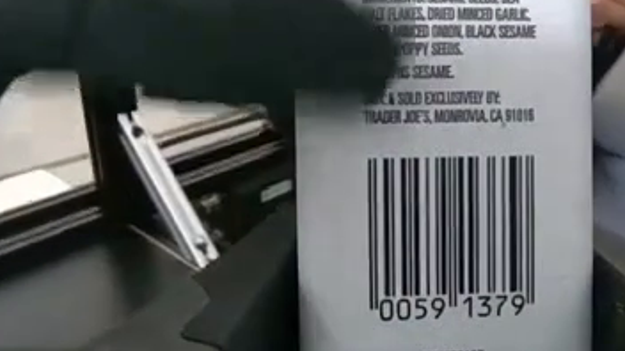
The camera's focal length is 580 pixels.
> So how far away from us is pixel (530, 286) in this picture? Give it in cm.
7.7 centimetres
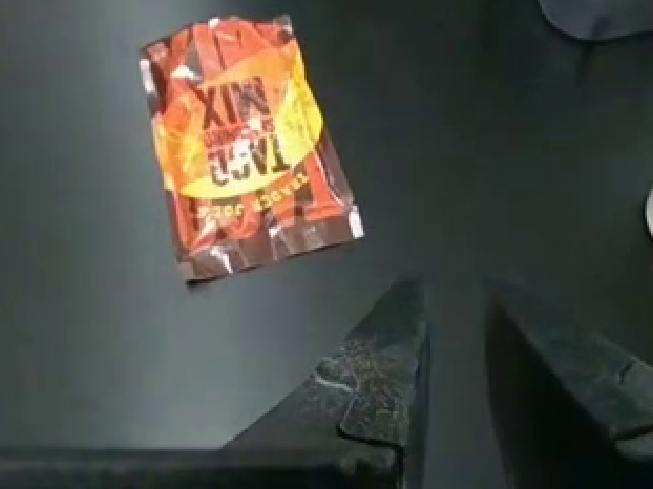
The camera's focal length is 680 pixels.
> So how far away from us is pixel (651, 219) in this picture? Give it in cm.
28.5 centimetres
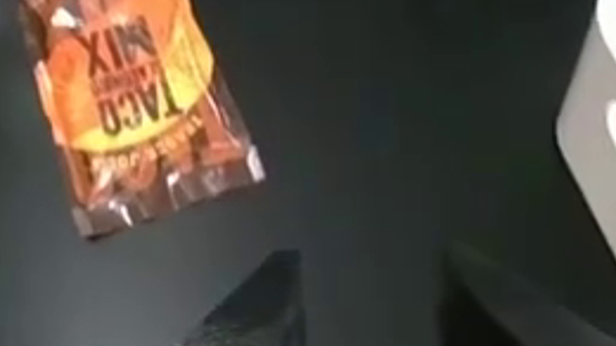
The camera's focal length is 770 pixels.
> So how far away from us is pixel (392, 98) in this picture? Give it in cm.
34.2 centimetres
